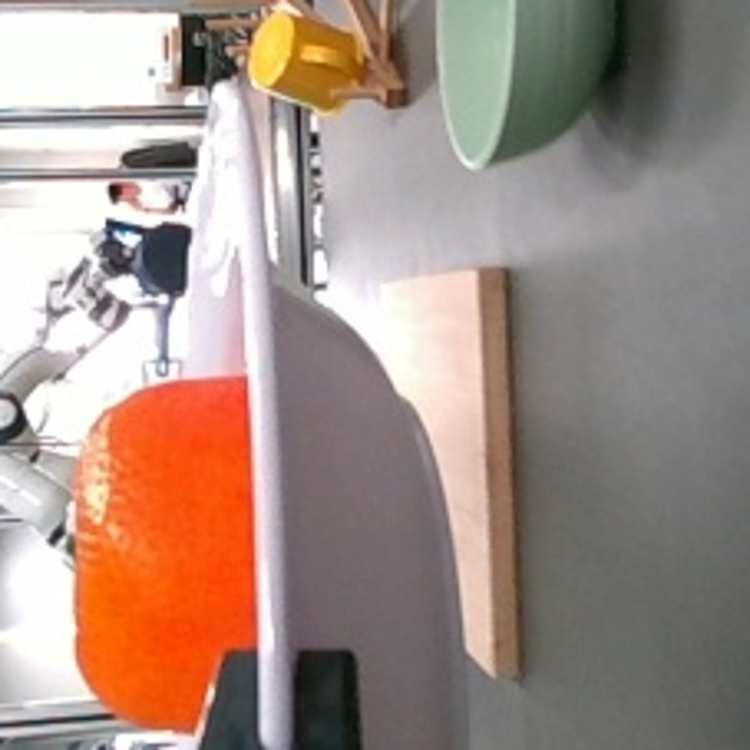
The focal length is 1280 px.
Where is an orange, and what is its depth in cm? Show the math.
Location: (166, 454)
Endpoints: (165, 384), (165, 728)
Size in pixels = 728 − 384 = 344 px
Real size ≈ 5.7 cm
Distance from the camera = focal length × real size / size in pixels = 1280 × 5.7 / 344 = 21.2 cm
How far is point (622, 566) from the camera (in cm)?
56.6
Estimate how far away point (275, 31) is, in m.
1.03
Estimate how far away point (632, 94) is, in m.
0.54
